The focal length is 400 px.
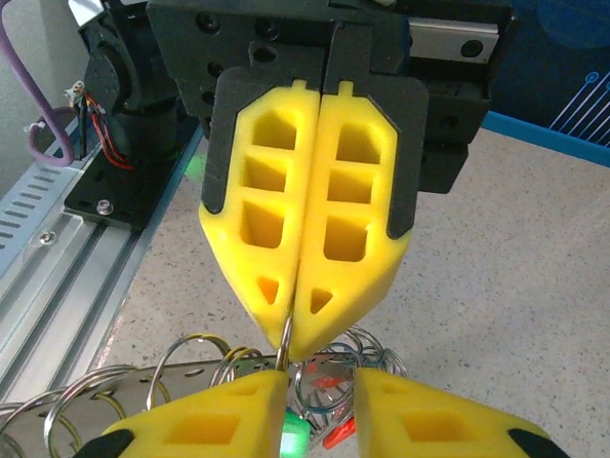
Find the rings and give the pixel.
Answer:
[351, 363]

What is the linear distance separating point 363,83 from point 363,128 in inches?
0.45

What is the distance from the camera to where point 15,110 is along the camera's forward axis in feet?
1.356

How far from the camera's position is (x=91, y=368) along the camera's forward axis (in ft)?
0.915

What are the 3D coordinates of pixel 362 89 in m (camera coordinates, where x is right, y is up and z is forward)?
(0.014, 0.034, 0.099)

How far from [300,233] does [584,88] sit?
0.730 meters

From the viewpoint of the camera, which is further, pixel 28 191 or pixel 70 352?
pixel 28 191

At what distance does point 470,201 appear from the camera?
0.495 meters

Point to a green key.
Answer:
[295, 441]

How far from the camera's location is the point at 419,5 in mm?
114

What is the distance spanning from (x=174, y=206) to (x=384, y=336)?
228 millimetres

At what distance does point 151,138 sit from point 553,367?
1.410ft

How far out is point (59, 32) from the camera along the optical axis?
0.510 meters

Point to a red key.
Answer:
(341, 434)

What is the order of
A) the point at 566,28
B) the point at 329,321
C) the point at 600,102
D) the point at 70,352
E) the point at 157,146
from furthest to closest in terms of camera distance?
the point at 600,102 → the point at 566,28 → the point at 157,146 → the point at 70,352 → the point at 329,321

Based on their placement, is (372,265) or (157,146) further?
(157,146)

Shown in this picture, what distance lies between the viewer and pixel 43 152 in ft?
1.279

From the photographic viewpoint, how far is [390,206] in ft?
0.307

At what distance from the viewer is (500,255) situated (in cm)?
44.8

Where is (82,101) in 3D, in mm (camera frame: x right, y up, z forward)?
(-205, 117, 372)
